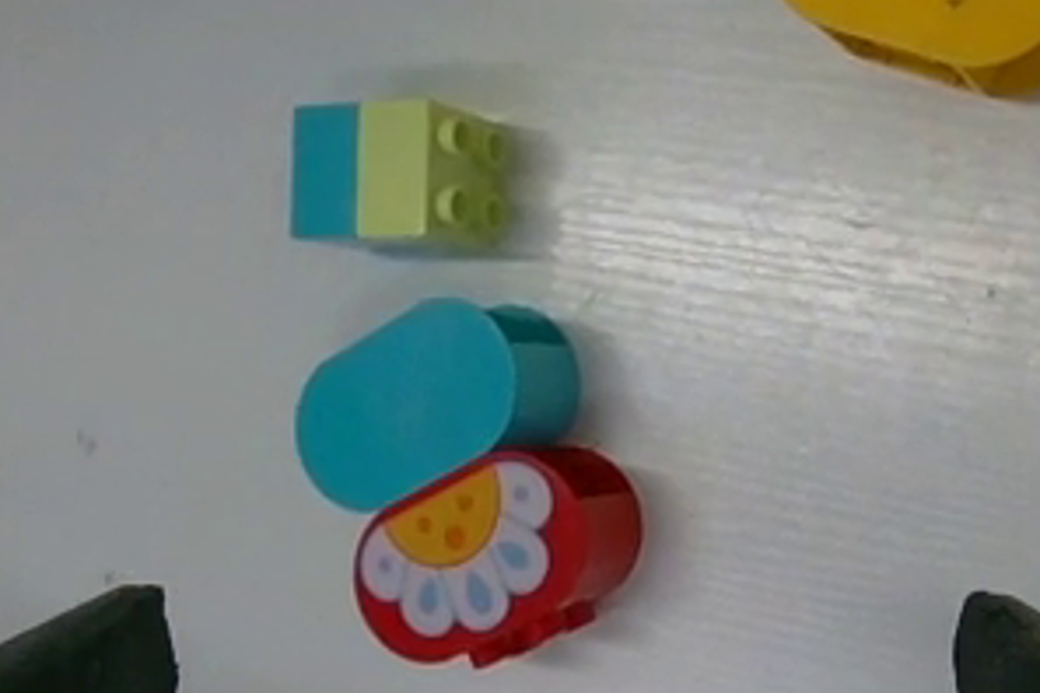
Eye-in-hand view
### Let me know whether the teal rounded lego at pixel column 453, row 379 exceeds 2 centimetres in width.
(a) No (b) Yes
b

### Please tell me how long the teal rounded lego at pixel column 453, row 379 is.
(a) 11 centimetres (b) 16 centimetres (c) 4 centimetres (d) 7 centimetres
d

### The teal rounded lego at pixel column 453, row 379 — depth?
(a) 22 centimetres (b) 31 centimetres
b

